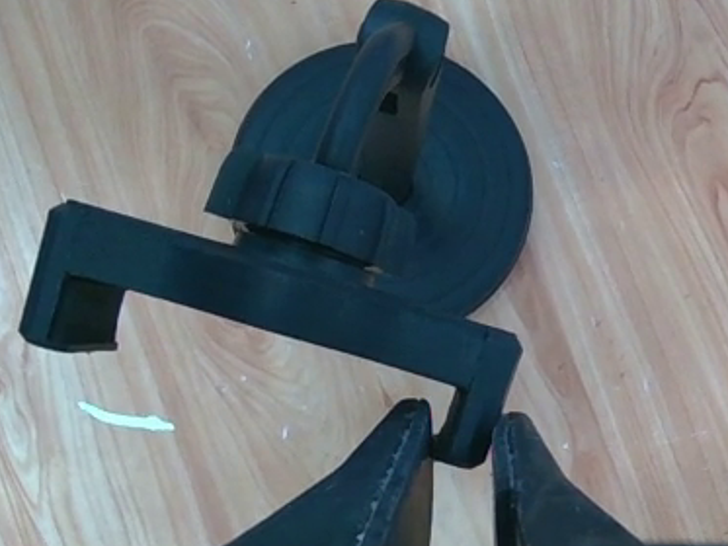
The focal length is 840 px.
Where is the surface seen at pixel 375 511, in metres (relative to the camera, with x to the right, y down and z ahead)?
(0.002, 0.027, 0.093)

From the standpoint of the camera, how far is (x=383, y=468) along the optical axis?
10.8cm

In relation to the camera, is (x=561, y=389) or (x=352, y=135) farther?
(x=561, y=389)

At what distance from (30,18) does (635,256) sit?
243mm

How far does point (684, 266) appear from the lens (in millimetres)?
325

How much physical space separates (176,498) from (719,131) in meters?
0.26

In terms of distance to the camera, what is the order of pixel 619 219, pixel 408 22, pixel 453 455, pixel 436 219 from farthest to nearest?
1. pixel 619 219
2. pixel 436 219
3. pixel 408 22
4. pixel 453 455

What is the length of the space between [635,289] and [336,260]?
21.8 centimetres

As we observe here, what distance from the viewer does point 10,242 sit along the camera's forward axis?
322 millimetres

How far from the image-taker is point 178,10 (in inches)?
13.09

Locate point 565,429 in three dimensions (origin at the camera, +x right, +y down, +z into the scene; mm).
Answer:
(79, 61, 317)

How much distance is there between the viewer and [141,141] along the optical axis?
12.86 inches

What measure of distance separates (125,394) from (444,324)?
0.21 meters

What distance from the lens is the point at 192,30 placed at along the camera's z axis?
33.2cm

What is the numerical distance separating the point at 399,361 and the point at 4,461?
0.23m

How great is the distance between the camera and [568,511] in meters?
0.09

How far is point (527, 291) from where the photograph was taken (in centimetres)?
32.3

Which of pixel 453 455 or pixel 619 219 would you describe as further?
pixel 619 219

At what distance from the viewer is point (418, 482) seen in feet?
0.40

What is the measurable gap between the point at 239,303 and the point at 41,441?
8.37 inches

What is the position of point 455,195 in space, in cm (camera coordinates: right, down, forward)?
(3.5, -2.8, 30.8)

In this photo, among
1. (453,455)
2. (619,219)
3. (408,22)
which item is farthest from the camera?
(619,219)

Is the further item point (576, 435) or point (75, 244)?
point (576, 435)
